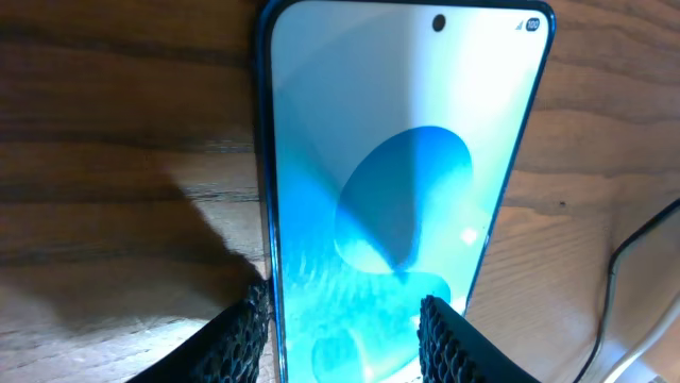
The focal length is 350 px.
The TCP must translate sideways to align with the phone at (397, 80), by 1.3 cm to the right.
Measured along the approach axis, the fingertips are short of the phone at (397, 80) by 0.7 cm.
